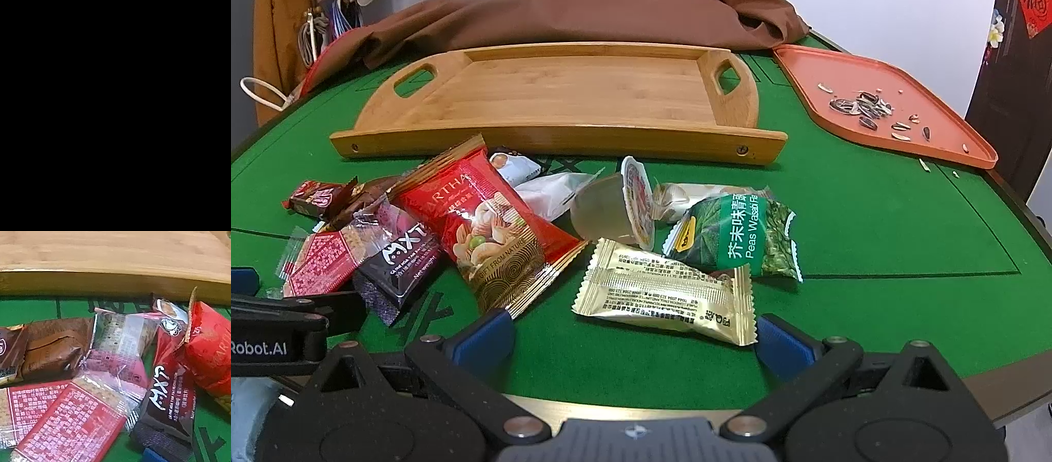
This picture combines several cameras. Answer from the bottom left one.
From the camera, how far is the empty bamboo tray at (x=108, y=242)? No need to be exact.
about 351 mm
Tell which is farther away: the spot at pixel (x=224, y=347) or the red cracker packet at (x=67, y=436).
the spot at pixel (x=224, y=347)
the spot at pixel (x=28, y=256) or the red nut bag at (x=228, y=366) nearer to camera
the red nut bag at (x=228, y=366)
Compare the depth of the black packet at (x=171, y=401) and the spot at pixel (x=56, y=442). Which is farther?
the black packet at (x=171, y=401)
